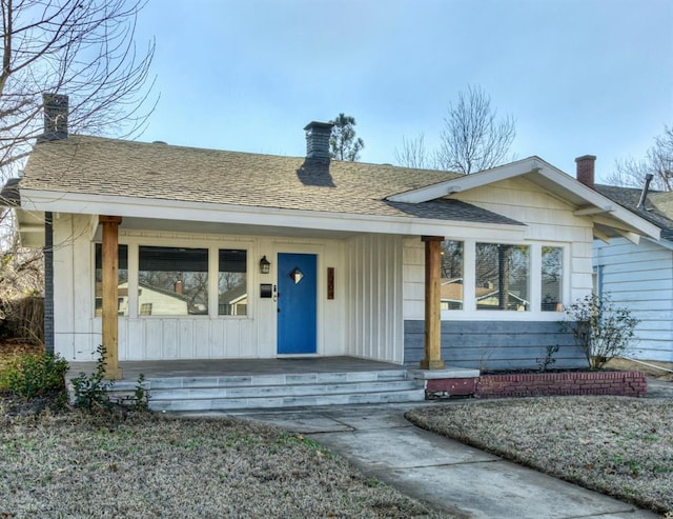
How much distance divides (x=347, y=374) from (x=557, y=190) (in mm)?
5161

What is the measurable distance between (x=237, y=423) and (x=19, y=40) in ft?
14.3

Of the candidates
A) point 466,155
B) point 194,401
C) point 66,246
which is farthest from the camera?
point 466,155

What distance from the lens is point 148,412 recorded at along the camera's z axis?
22.3 ft

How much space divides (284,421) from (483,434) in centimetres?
221

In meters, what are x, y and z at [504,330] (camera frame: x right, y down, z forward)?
(2.90, 1.22, 10.23)

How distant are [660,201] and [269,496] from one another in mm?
15372

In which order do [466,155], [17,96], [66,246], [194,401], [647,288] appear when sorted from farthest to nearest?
[466,155] → [647,288] → [66,246] → [194,401] → [17,96]

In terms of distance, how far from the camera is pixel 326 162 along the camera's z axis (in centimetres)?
1259

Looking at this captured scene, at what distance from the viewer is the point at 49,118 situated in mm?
5699

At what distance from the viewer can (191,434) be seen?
5.80m

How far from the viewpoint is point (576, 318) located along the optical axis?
34.9 feet

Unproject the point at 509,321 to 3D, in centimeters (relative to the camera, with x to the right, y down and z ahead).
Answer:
(301, 108, 1029)

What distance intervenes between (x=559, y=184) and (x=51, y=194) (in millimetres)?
7925

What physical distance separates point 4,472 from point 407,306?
20.8ft

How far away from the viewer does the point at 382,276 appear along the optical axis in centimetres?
1016

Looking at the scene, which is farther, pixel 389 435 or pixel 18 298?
pixel 18 298

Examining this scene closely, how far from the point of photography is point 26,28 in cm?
506

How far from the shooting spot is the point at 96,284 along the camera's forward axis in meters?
9.52

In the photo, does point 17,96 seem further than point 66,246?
No

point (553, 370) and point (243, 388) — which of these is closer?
point (243, 388)

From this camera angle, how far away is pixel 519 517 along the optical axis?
4.06 m

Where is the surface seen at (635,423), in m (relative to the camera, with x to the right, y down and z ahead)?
(3.52, 1.93, 6.98)
